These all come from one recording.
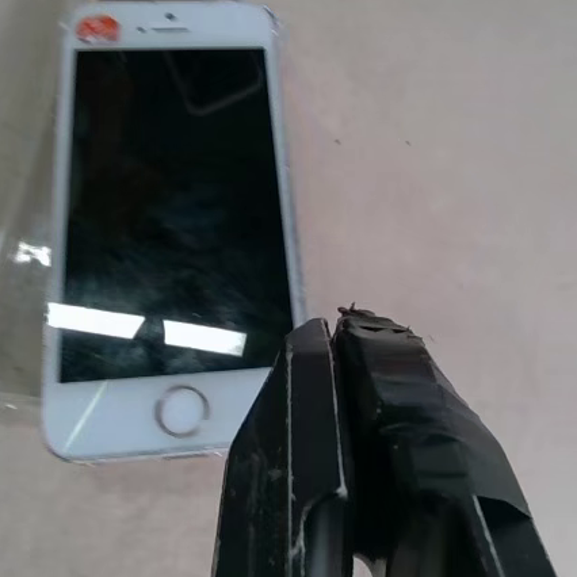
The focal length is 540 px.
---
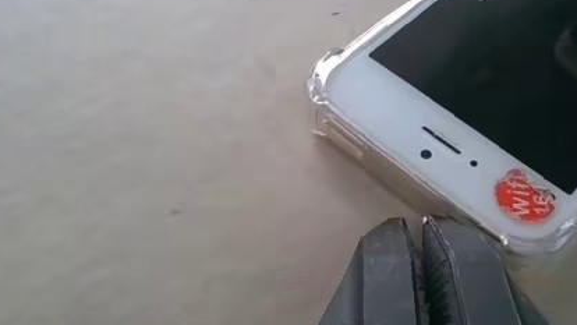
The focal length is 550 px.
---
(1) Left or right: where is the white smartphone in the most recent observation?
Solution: Right.
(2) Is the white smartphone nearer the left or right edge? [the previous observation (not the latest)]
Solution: Left.
